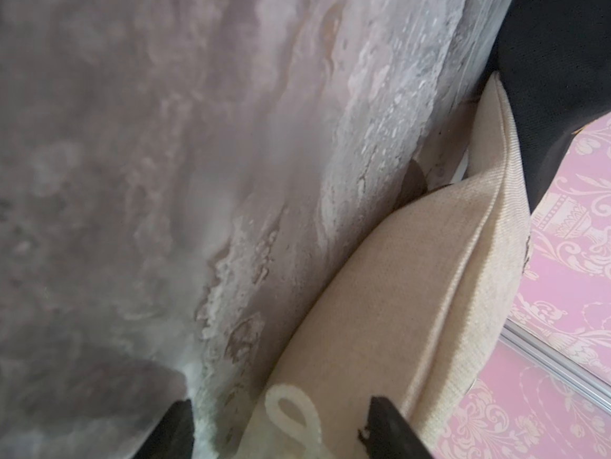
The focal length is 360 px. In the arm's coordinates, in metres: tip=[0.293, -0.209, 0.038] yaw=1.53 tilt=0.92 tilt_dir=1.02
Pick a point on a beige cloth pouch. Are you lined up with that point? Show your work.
Beige cloth pouch: at (397, 333)
Spot straight below the gripper: (220, 352)
Error right in the picture ≈ 0.043 m
Error up in the picture ≈ -0.007 m, ignoring height (the point only appears above the landing spot because of the viewpoint)
Picture right, in the arm's axes = (cos(yaw), sin(yaw)) = (cos(1.53), sin(1.53)) = (0.041, 0.999)
Picture up, in the arm's axes = (-sin(yaw), cos(yaw)) = (-0.999, 0.041)
Move = error right · picture right + error up · picture up = 0.043 · (0.041, 0.999) + (-0.007) · (-0.999, 0.041) = (0.009, 0.043) m
Goal = tip + move = (0.293, -0.209) + (0.009, 0.043) = (0.302, -0.166) m
Distance to move = √(0.009² + 0.043²) = 0.044 m
Lined up (within 0.02 m)? 0.044 ≥ 0.02, so no
